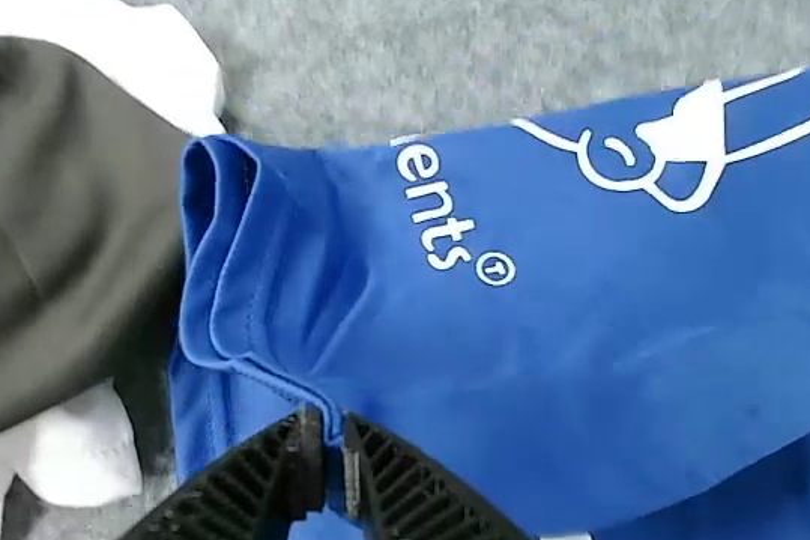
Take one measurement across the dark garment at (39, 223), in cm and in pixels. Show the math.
True size ≈ 12.8 cm
Edge pixels: (39, 42), (39, 411)
Apparent size = 411 - 42 = 369 px
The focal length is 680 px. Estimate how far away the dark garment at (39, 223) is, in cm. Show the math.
Distance from the camera = focal length · true size / apparent size = 680 · 12.8 / 369 = 23.6 cm
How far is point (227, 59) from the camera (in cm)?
26.5
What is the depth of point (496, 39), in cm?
24.7
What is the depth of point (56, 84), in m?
0.239
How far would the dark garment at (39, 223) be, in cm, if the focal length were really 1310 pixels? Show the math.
Distance from the camera = focal length · true size / apparent size = 1310 · 12.8 / 369 = 45.4 cm
